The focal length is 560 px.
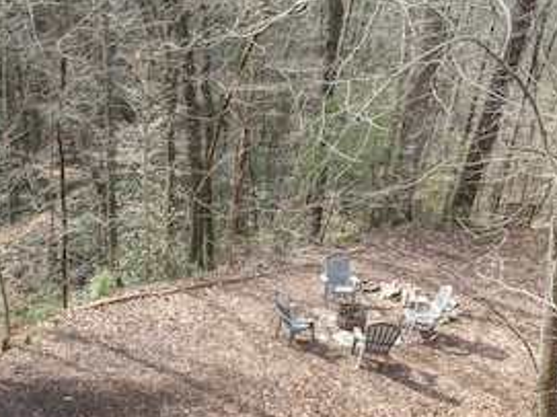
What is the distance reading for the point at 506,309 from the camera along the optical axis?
10657 millimetres

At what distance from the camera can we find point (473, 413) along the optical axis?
25.7 ft

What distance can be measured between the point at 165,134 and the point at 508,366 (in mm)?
7974

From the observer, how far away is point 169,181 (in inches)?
525

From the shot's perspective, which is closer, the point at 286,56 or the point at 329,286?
the point at 329,286

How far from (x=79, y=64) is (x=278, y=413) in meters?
9.25

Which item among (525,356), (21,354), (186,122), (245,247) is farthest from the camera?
(245,247)

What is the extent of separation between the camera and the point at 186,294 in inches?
401

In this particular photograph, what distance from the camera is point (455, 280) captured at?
11.4 metres

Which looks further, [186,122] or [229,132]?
[229,132]

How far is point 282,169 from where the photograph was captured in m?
18.3

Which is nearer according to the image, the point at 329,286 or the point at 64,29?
the point at 329,286

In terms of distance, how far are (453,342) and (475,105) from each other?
6605 mm

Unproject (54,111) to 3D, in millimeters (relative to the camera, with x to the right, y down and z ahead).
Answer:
(-4767, -2075, 11635)

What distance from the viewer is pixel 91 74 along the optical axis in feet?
39.5

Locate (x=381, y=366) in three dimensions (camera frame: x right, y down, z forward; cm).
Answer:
(145, 237, 870)

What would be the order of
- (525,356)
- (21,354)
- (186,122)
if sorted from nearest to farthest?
(21,354) < (525,356) < (186,122)

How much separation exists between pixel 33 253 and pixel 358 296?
7.72 m

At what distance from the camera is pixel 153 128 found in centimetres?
1198

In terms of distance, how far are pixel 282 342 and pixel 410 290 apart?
3006 mm

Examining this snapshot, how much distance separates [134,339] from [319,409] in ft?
9.88

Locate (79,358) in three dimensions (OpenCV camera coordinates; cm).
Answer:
(-294, 222, 778)

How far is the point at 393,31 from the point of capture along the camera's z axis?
15.1m
